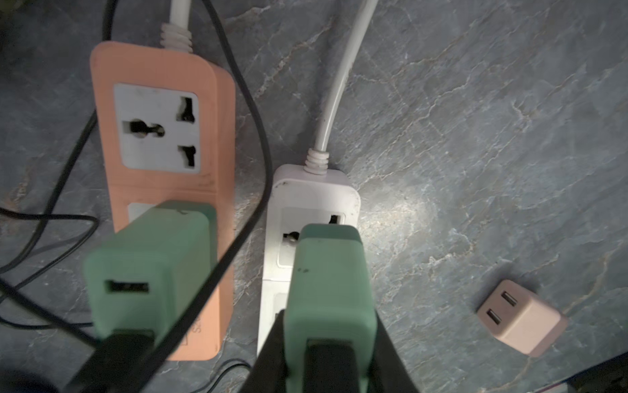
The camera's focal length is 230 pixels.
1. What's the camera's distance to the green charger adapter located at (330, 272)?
7.2 cm.
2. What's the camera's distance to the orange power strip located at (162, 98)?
9.7 cm.
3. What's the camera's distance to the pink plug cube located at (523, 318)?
16.3 cm.
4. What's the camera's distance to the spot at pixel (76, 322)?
16.2 cm.
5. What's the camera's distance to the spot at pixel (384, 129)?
13.9 cm.
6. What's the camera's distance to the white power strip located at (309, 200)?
11.7 cm.
